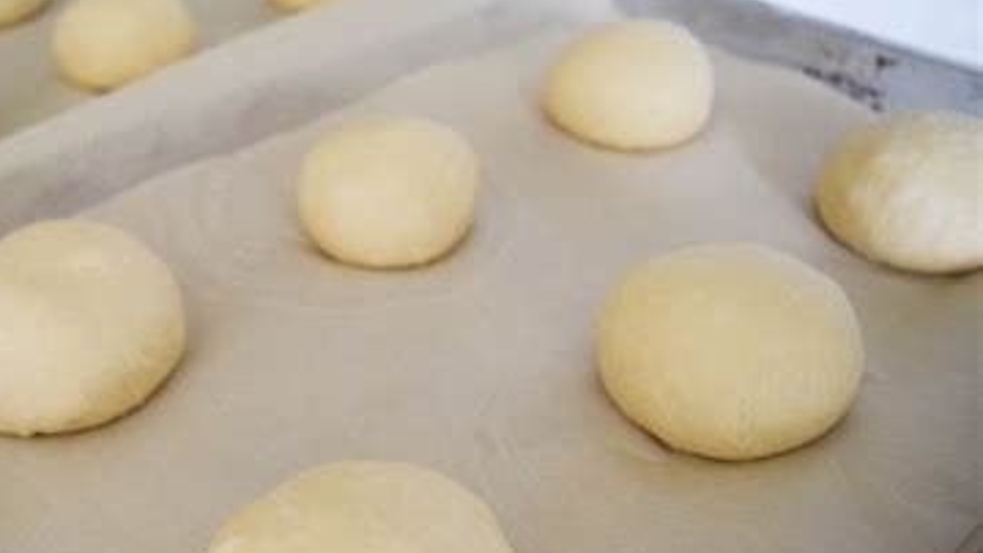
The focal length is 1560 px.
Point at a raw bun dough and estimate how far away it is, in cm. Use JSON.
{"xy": [729, 351], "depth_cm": 44.0}
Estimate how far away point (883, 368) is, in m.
0.464
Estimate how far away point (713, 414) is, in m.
0.434
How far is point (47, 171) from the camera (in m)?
0.533
